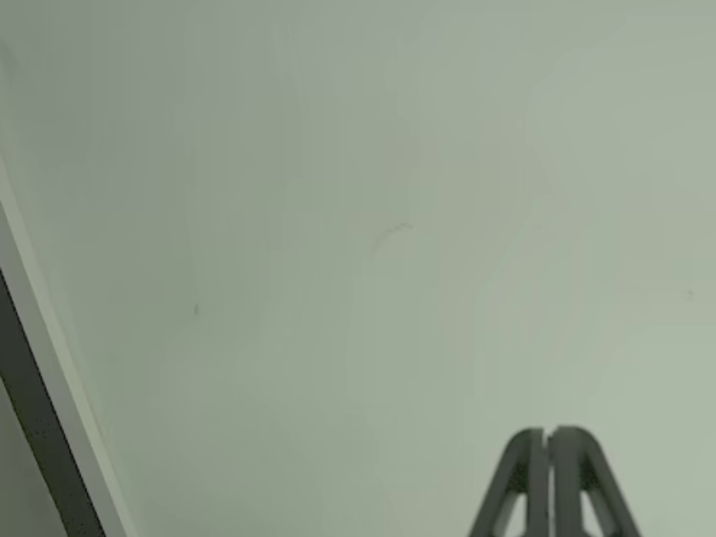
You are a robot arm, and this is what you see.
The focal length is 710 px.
The distance from the camera to the spot at (304, 178) exceeds that to the spot at (696, 29) by 11.4cm.
When the spot at (28, 348) and the spot at (537, 290) are compared by camera distance, the farther is the spot at (28, 348).
The scene depth at the spot at (136, 159) is 63.0cm.
